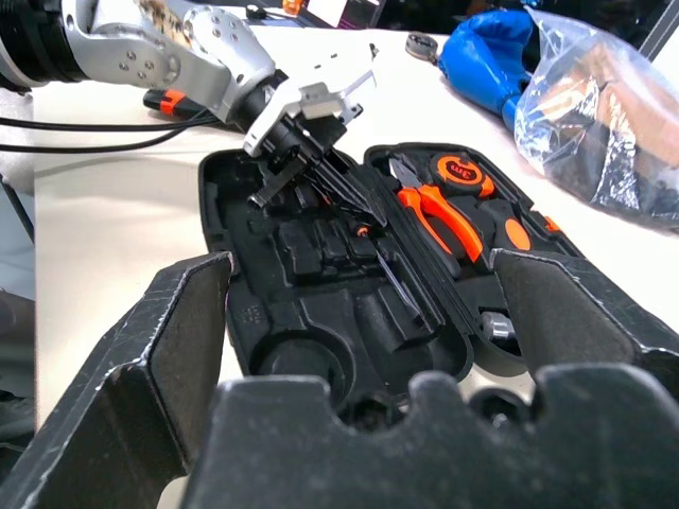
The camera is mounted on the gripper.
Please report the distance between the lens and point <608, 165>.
44 cm.

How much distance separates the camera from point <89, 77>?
28 cm.

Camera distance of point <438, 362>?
25 cm.

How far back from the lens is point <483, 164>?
42 cm.

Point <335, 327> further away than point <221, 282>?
Yes.

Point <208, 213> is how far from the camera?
30 cm.

